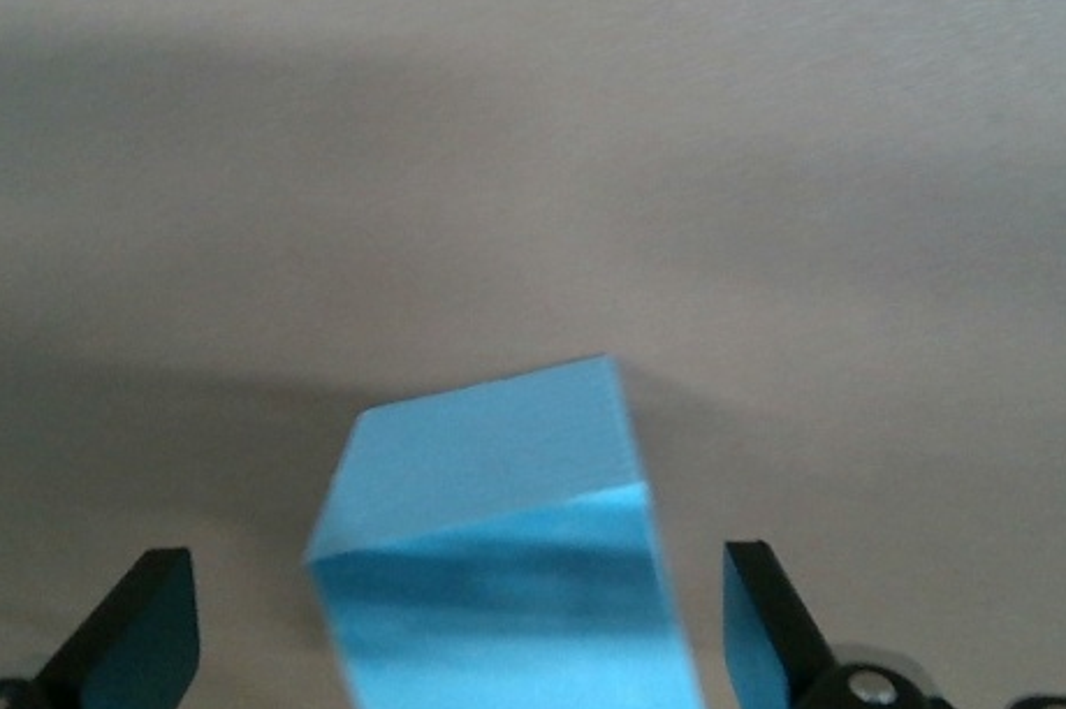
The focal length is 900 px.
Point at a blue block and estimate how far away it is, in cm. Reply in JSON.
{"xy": [485, 564], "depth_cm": 15.2}
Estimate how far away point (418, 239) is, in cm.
19.5
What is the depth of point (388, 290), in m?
0.20
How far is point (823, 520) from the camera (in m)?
0.21
